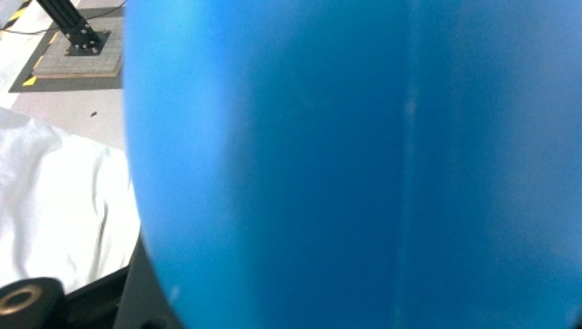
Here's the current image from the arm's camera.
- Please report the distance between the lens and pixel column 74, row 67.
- roughly 1.31m
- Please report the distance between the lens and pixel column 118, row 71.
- roughly 1.28m
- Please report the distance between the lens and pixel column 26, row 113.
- roughly 1.22m
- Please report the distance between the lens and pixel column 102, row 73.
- roughly 1.29m
